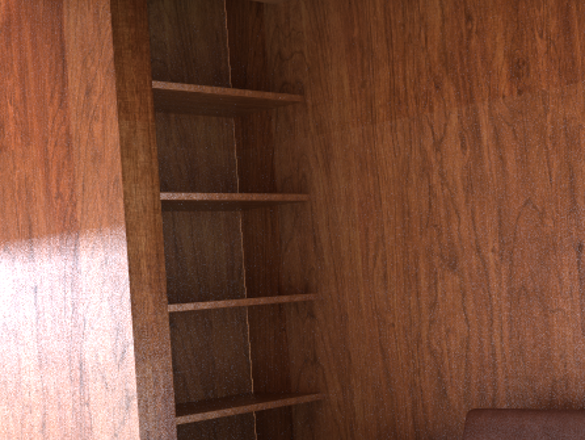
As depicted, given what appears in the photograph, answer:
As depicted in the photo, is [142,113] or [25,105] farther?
[25,105]

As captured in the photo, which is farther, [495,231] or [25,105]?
[25,105]

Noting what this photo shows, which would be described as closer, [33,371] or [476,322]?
[476,322]

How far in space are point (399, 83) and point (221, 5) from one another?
1.03 meters

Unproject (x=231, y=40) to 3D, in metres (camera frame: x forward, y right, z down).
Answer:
(4.79, -0.24, -0.73)

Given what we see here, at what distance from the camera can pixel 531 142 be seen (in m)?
3.70

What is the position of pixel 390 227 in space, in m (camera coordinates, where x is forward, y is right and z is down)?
(4.17, 0.35, 0.03)

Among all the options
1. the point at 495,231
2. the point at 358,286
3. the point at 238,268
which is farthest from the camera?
the point at 238,268

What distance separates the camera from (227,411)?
13.4 feet

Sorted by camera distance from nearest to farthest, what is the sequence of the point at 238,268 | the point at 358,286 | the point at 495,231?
1. the point at 495,231
2. the point at 358,286
3. the point at 238,268

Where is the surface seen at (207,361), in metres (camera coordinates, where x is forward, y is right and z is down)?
(4.59, -0.33, 0.55)

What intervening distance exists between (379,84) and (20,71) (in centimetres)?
130

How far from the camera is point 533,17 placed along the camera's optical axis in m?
3.70

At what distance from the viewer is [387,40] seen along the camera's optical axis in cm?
416

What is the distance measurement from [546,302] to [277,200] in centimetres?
115

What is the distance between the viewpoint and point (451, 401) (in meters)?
3.96

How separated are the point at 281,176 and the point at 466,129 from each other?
0.94 metres

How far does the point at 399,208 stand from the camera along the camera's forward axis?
13.6 feet

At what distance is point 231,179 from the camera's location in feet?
15.6

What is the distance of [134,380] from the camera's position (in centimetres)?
387

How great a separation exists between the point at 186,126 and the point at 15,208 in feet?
2.36

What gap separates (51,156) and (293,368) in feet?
3.96

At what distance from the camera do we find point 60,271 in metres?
4.17
